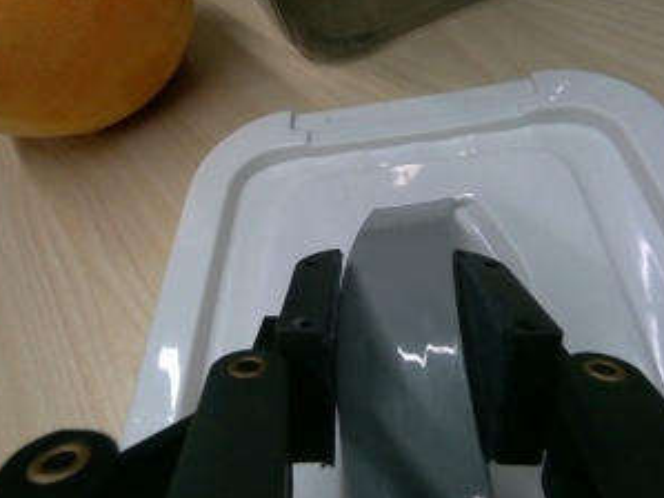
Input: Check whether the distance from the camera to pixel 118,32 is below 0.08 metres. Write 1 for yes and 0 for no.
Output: 0
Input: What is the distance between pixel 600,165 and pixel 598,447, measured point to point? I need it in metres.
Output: Close to 0.135 metres.
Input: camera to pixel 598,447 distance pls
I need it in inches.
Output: Maybe 2.1 inches.
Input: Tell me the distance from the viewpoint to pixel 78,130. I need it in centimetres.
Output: It's about 21.1 centimetres away.
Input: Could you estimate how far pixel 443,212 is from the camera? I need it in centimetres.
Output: About 11.6 centimetres from the camera.
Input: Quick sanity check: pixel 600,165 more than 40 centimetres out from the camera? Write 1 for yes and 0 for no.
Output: 0
